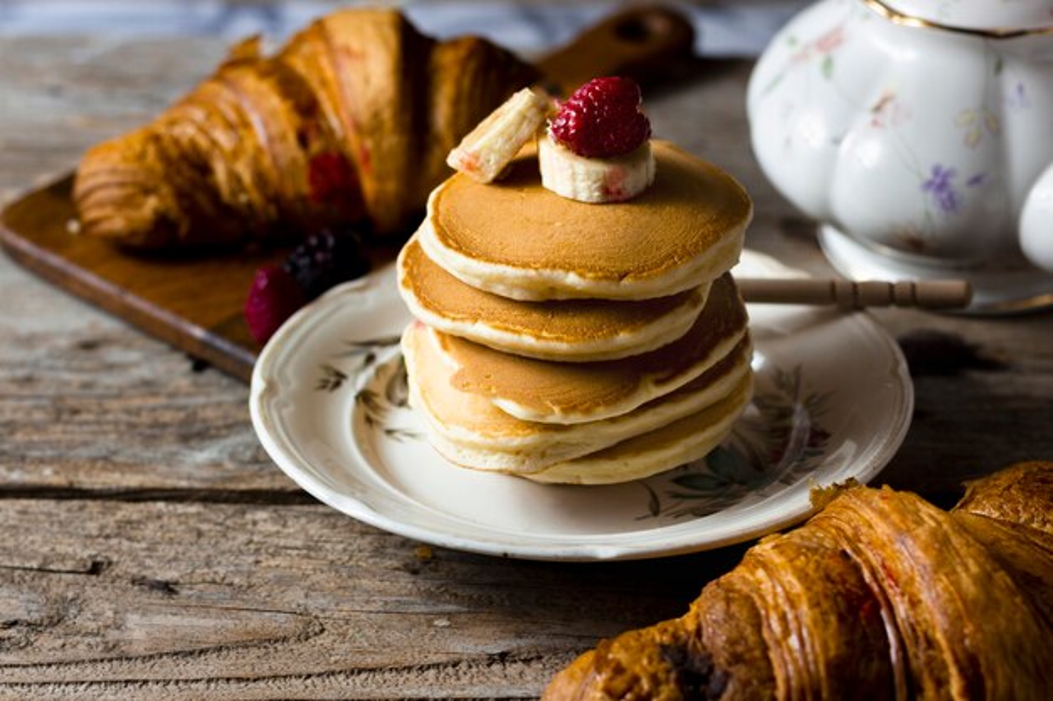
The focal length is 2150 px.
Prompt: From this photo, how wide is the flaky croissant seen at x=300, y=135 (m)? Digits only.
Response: 0.068

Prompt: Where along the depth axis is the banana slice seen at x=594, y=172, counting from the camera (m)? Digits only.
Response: 0.549

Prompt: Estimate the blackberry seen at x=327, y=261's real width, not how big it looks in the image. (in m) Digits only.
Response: 0.017

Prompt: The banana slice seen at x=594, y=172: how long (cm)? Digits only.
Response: 2.9

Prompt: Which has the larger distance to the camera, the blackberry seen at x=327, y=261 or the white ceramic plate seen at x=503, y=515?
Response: blackberry

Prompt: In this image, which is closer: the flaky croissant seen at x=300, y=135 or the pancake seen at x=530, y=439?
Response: pancake

